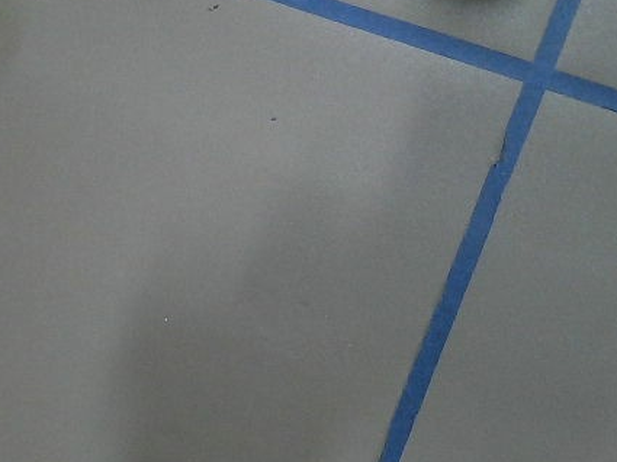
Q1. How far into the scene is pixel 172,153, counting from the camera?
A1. 13.0 in.

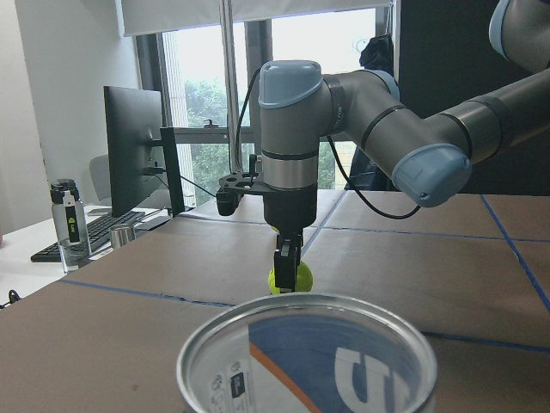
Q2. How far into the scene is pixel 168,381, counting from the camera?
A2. 17.8 in.

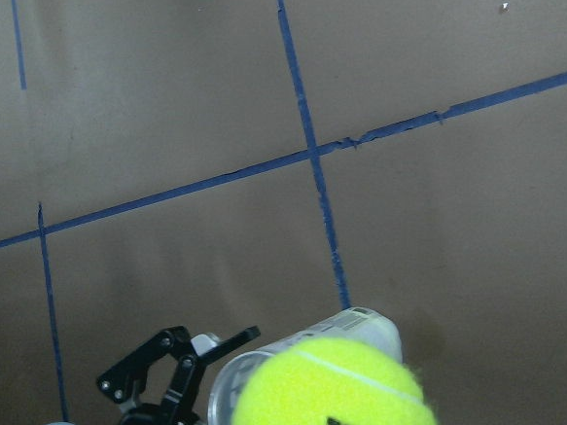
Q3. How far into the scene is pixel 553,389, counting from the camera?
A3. 14.6 in.

